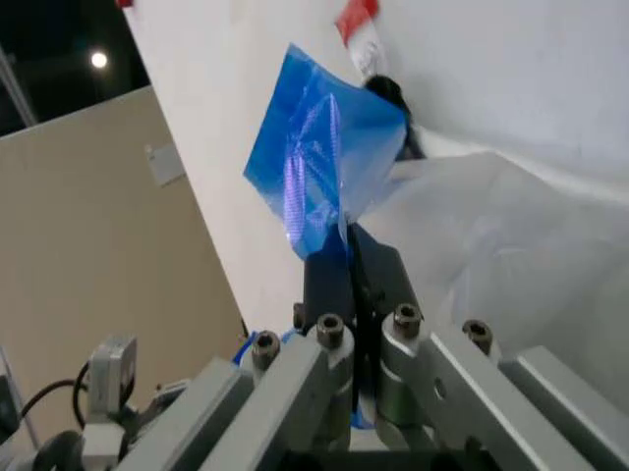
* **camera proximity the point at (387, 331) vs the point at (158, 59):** the point at (387, 331)
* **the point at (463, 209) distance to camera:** 28cm
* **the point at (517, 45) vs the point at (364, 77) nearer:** the point at (517, 45)
